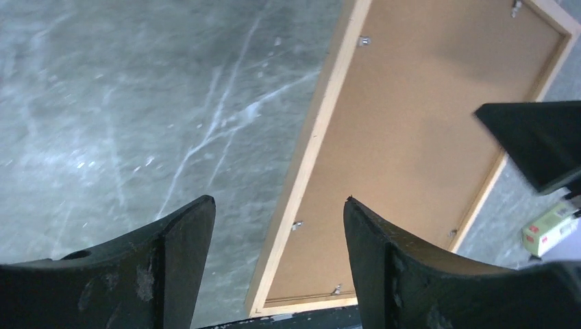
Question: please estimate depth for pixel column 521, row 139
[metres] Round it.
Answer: Its depth is about 0.20 m.

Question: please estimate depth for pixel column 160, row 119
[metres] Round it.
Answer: Its depth is about 0.24 m.

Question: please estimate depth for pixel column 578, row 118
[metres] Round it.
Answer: Its depth is about 0.18 m.

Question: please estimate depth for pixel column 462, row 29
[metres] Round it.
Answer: Its depth is about 0.32 m.

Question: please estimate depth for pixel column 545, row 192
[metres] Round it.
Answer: Its depth is about 0.18 m.

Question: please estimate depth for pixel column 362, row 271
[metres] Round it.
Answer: Its depth is about 0.11 m.

